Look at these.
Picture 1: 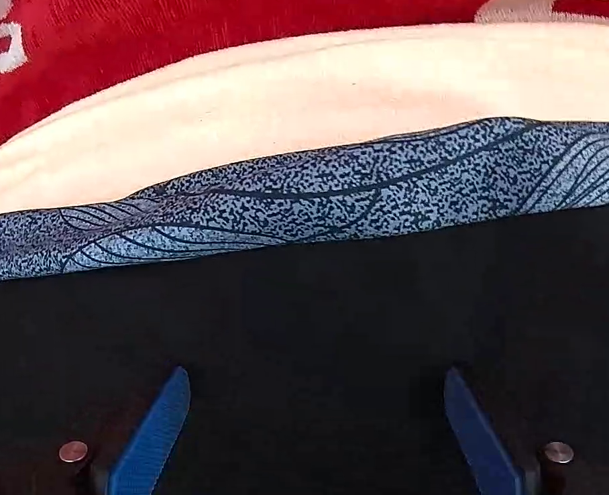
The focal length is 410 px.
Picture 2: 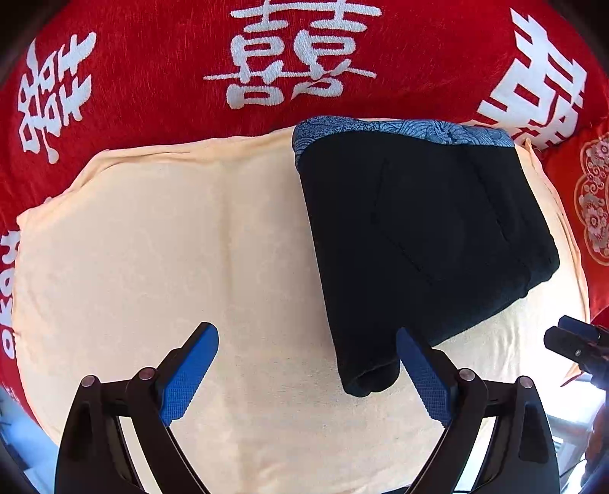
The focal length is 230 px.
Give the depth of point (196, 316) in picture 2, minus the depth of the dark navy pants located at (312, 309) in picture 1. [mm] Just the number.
70

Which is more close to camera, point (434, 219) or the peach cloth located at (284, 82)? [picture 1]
point (434, 219)

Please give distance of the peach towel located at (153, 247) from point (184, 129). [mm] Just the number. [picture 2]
152

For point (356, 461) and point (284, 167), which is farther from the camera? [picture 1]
point (284, 167)

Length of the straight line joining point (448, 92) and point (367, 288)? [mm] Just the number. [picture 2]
287

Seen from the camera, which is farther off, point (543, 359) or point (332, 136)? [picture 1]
point (332, 136)

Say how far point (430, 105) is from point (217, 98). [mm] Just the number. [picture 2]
270

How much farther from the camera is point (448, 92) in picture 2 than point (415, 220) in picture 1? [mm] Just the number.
62

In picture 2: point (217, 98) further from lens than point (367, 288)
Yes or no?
yes

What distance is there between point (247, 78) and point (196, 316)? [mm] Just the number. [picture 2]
253

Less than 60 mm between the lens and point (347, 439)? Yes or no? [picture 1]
no

